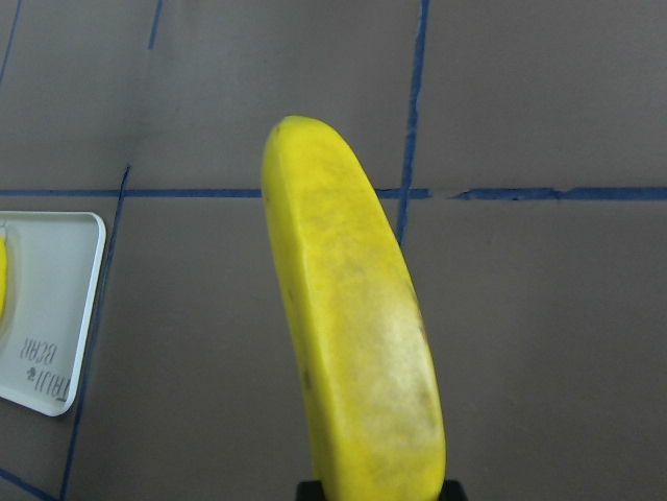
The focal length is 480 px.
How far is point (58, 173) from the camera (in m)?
0.725
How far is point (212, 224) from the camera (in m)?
0.555
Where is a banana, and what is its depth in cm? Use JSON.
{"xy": [369, 388], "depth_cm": 13.2}
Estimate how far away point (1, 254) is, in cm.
72.9
